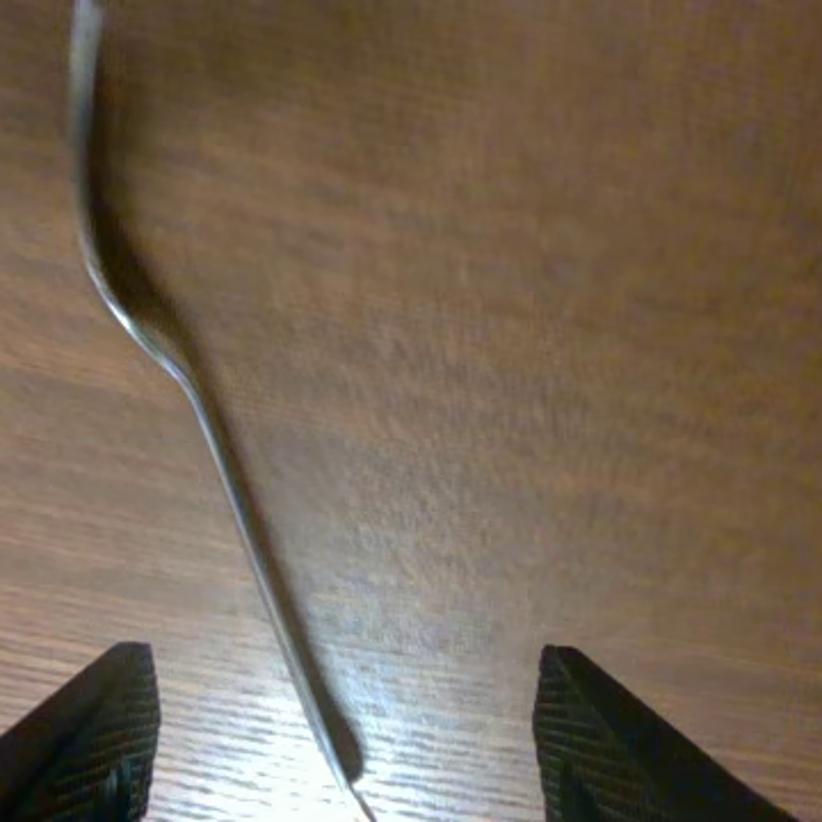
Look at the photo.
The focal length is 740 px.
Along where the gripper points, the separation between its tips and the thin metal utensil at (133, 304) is 3.4 inches.
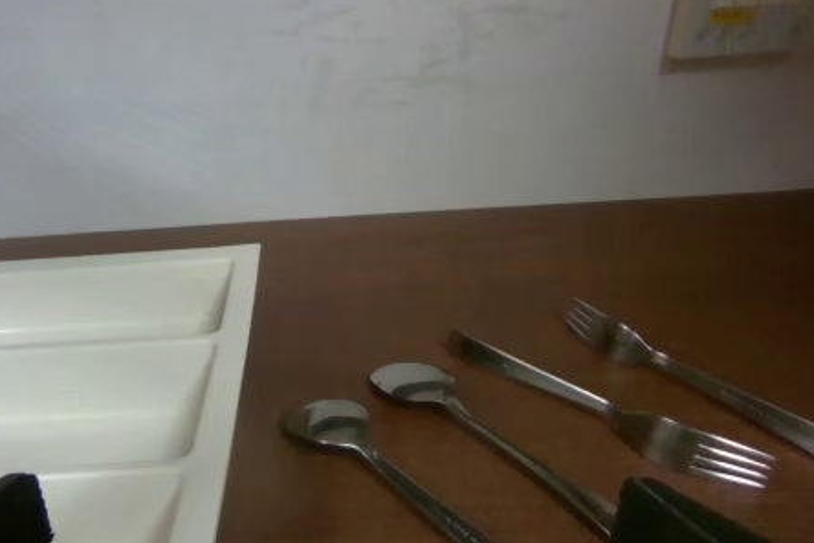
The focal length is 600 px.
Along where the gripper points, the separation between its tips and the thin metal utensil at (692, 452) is 7.1 inches.
